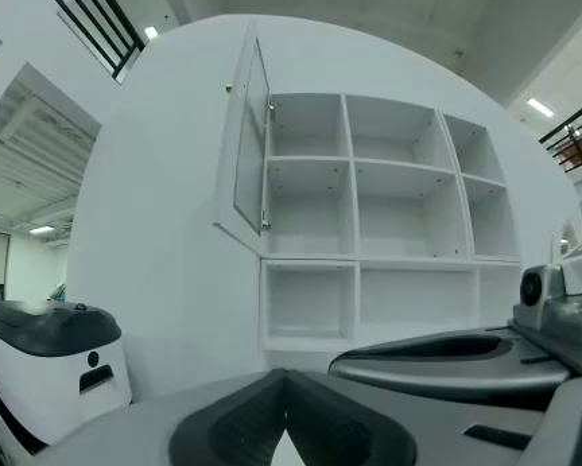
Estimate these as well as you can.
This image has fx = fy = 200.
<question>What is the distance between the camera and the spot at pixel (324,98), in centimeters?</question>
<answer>Maybe 75.2 centimeters.</answer>
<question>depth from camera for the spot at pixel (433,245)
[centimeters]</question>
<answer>Around 75.0 centimeters.</answer>
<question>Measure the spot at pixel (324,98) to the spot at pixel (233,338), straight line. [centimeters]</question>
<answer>About 102.2 centimeters.</answer>
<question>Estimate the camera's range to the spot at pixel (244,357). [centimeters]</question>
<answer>The spot at pixel (244,357) sits about 70.8 centimeters away.</answer>
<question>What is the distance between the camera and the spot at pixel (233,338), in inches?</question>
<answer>Close to 28.8 inches.</answer>
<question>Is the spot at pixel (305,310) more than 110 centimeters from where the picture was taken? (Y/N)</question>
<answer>N.</answer>
